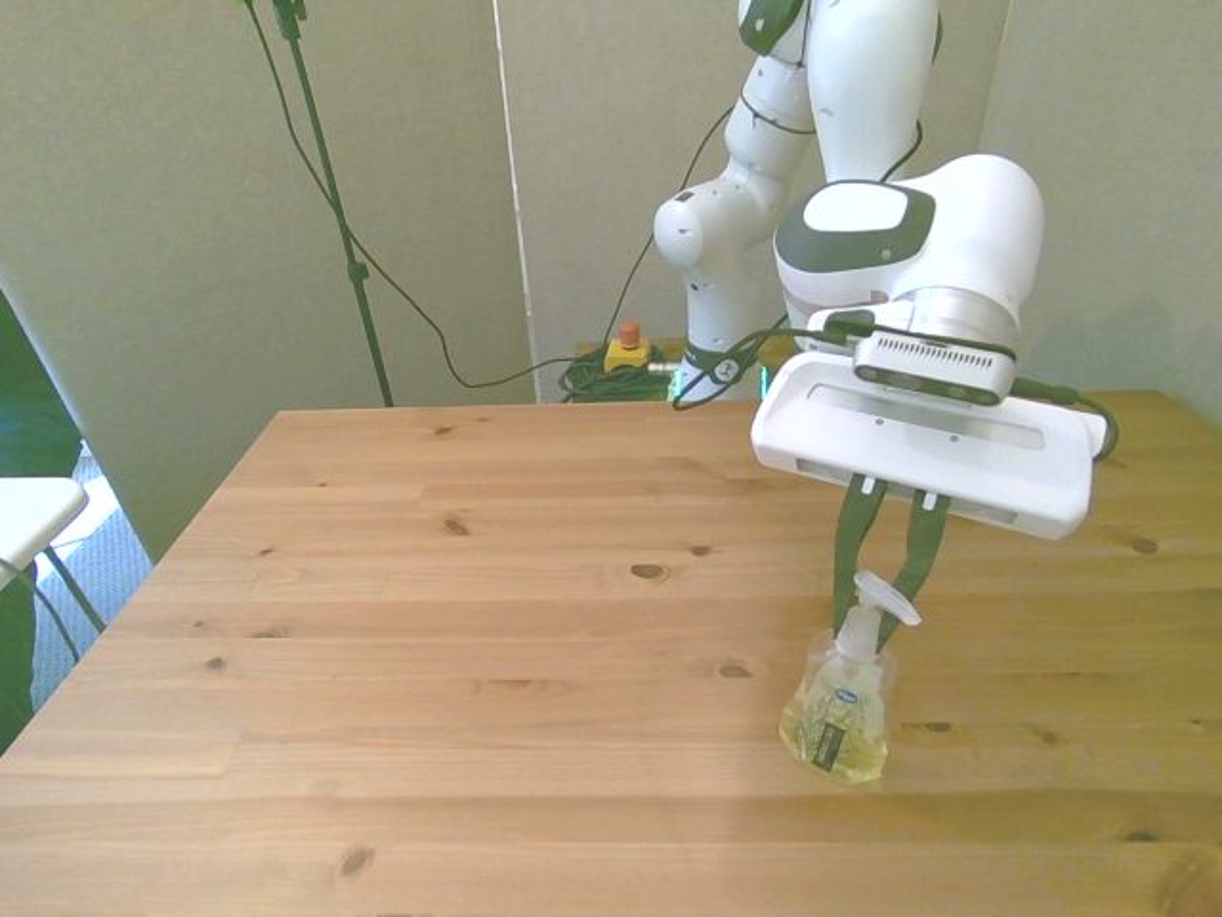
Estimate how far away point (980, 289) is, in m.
0.472
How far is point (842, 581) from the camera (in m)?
0.447
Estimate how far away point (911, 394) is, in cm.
47.9
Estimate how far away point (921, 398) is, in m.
0.476
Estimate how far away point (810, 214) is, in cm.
50.7
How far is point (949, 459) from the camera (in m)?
0.454
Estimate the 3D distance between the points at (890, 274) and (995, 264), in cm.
6.3
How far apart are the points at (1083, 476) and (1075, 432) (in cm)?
2.8
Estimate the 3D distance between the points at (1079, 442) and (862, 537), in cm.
13.5
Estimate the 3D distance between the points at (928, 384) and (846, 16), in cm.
33.5
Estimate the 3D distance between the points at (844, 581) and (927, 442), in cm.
10.1
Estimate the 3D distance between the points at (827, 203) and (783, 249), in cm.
4.1
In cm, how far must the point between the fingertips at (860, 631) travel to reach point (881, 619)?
1.7
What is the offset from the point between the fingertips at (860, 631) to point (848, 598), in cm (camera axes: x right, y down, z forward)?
-0.7, -1.9, -0.1
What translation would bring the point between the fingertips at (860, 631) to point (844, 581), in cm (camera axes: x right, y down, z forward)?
-0.8, -2.9, 0.4
